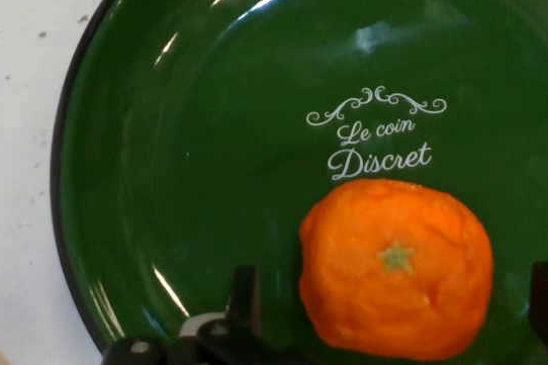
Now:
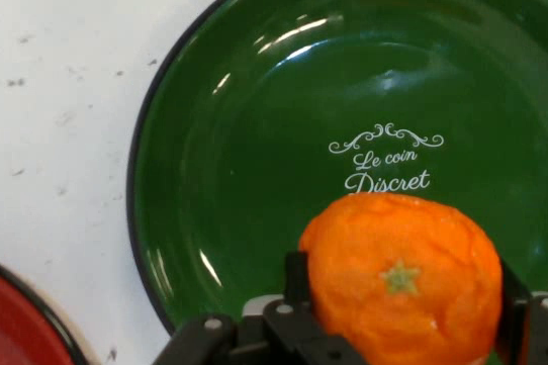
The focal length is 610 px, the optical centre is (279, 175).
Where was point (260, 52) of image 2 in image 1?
[215, 3]
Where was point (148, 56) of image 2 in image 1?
[78, 11]
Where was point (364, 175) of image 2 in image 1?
[351, 151]
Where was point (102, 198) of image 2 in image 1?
[27, 193]
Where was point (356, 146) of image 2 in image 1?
[340, 115]
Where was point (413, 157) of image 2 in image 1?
[409, 127]
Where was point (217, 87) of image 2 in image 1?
[164, 49]
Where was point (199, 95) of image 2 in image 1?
[141, 60]
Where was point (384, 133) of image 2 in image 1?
[374, 99]
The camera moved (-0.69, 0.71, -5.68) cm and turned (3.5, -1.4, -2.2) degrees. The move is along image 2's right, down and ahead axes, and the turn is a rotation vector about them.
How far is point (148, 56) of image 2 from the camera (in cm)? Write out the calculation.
Same point in image 1: (78, 11)
Lens distortion: small
With the camera's turn undone = (78, 11) rotated by (-3.5, 1.4, 2.2) degrees = (103, 44)
Shift in x = 103 − 148 = -45 px
Pixels from centre = 103 − 279 = -176 px
Depth = (focal length × move right − pixels from centre × move ahead) ÷ shift = (610 × (-0.69) − (-176) × (-5.68)) ÷ (-45) = (-420.9 − 999.68) ÷ (-45) = -1420.58 ÷ (-45) = 31.6 cm
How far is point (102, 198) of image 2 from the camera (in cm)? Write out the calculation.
Same point in image 1: (27, 193)
Lens distortion: small
With the camera's turn undone = (27, 193) rotated by (-3.5, 1.4, 2.2) degrees = (42, 221)
Shift in x = 42 − 102 = -60 px
Pixels from centre = 42 − 279 = -237 px
Depth = (focal length × move right − pixels from centre × move ahead) ÷ shift = (610 × (-0.69) − (-237) × (-5.68)) ÷ (-60) = (-420.9 − 1346.16) ÷ (-60) = -1767.06 ÷ (-60) = 29.5 cm
